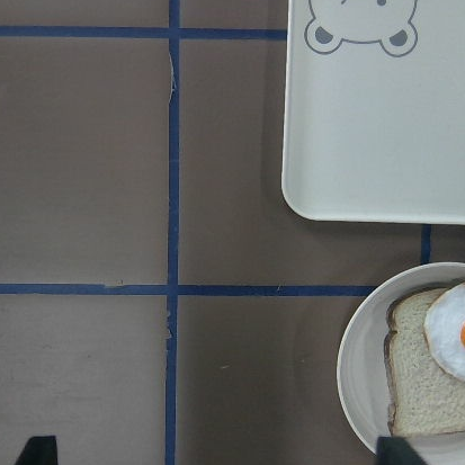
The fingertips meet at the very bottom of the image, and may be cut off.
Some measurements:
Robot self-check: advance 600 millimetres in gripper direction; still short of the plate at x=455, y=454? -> no
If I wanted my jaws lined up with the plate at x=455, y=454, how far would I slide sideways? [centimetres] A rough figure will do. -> right 25 centimetres
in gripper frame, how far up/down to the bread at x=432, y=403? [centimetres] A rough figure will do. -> down 11 centimetres
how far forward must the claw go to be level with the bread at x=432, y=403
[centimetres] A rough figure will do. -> 31 centimetres
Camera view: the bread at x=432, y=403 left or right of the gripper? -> right
